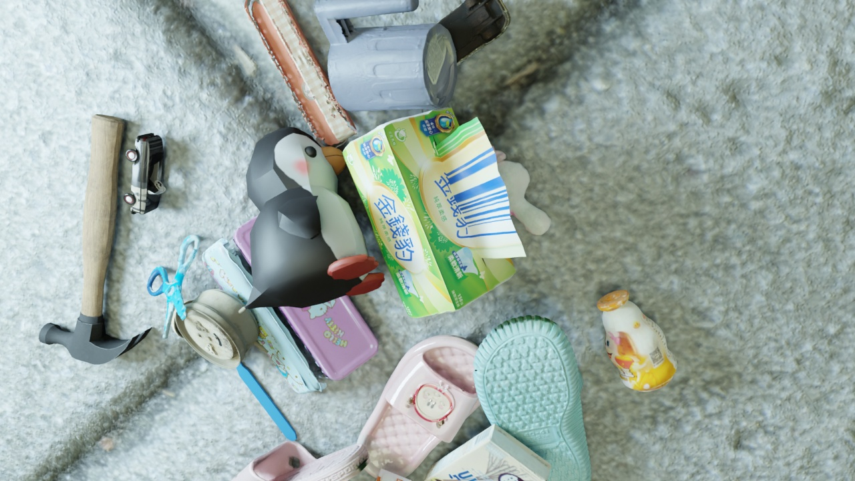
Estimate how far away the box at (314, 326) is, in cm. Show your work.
Edge pixels: (240, 226), (349, 374)
Actual size across the view ≈ 21.5 cm
Size in pixels = √((349 - 240)² + (374 - 226)²) = 184 px
Focal length ≈ 610 px
Distance from the camera = focal length × actual size / size in pixels = 610 × 21.5 / 184 = 71.3 cm
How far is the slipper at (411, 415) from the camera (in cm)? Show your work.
Edge pixels: (472, 342), (368, 473)
Actual size across the view ≈ 19.8 cm
Size in pixels = √((472 - 368)² + (473 - 342)²) = 167 px
Distance from the camera = focal length × actual size / size in pixels = 610 × 19.8 / 167 = 72.3 cm
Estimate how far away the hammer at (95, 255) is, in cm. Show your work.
Edge pixels: (123, 121), (68, 350)
Actual size across the view ≈ 28.6 cm
Size in pixels = √((123 - 68)² + (350 - 121)²) = 236 px
Distance from the camera = focal length × actual size / size in pixels = 610 × 28.6 / 236 = 73.9 cm
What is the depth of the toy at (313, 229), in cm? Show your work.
Edge pixels: (299, 129), (300, 308)
Actual size across the view ≈ 18.7 cm
Size in pixels = √((300 - 299)² + (308 - 129)²) = 179 px
Distance from the camera = focal length × actual size / size in pixels = 610 × 18.7 / 179 = 63.7 cm
